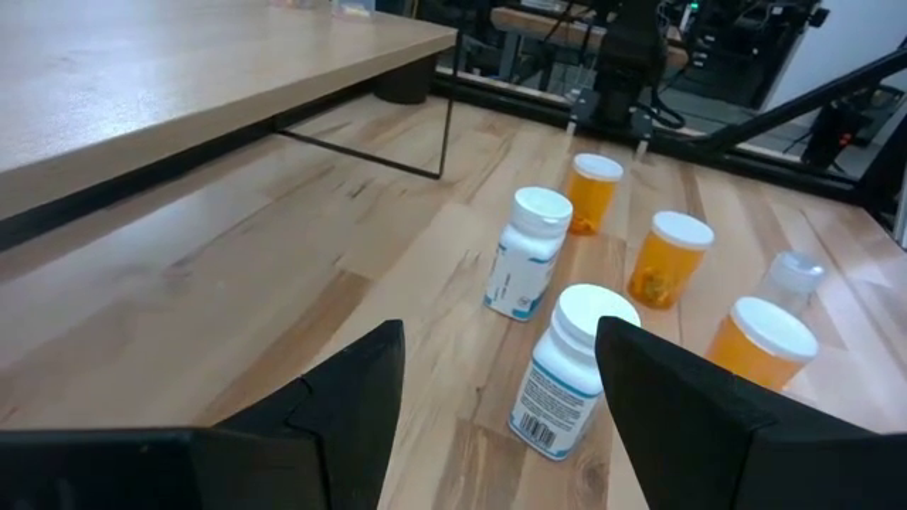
> how far to strafe and how far to raise or lower to aim at the white bottle at pixel (559, 397)
Answer in inches.
Right: 1.5 inches, down: 3.2 inches.
> If the gripper were to line up with the white cap at pixel (770, 326), would it shift left or right?
Right.
> Tell me how much farther the gripper must advance to line up with the white cap at pixel (770, 326). Answer in inches.
4.9 inches.
